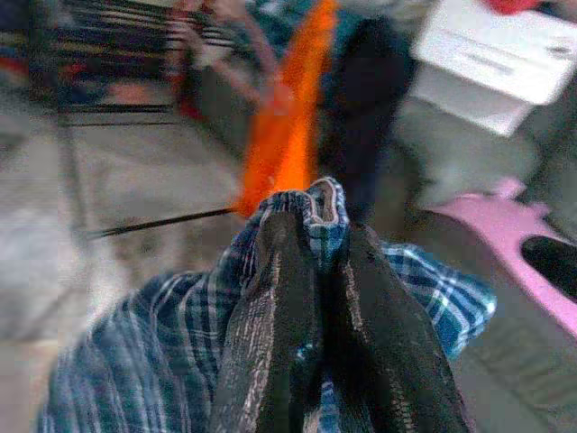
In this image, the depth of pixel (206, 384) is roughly 4 in.
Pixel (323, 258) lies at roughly 3 in from the camera.
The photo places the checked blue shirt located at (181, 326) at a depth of 5 in.
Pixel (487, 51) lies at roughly 37 in from the camera.
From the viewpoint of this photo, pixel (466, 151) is 34 in away.
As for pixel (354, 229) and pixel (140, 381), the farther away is pixel (140, 381).
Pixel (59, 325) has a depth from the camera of 33 in.
